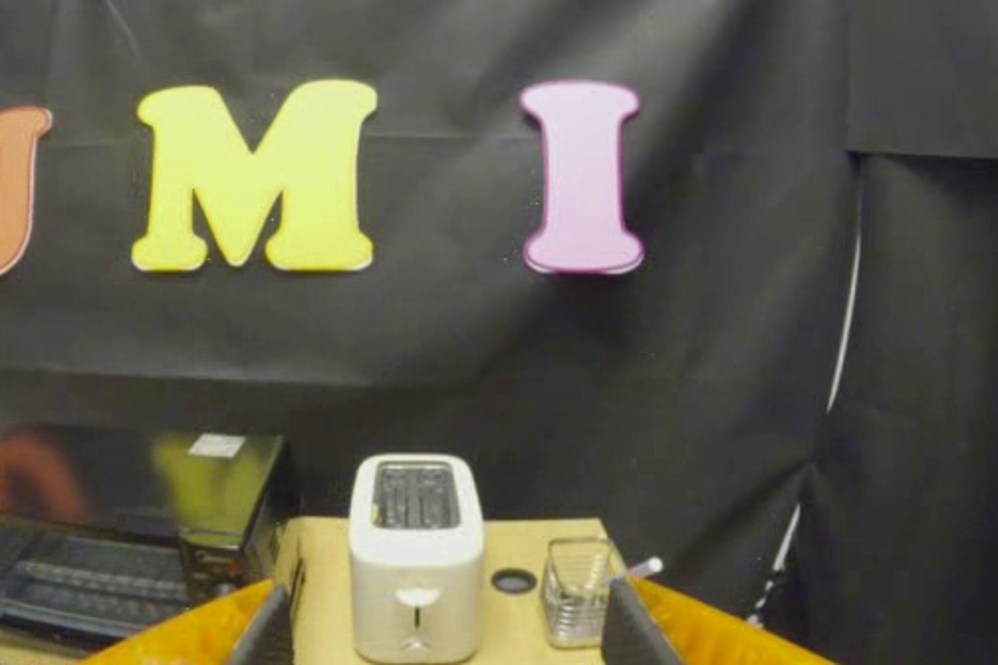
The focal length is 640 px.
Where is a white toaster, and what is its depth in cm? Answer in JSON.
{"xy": [411, 513], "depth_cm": 54.8}
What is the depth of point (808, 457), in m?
0.871
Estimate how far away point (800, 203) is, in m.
0.794
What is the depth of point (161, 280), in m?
0.853
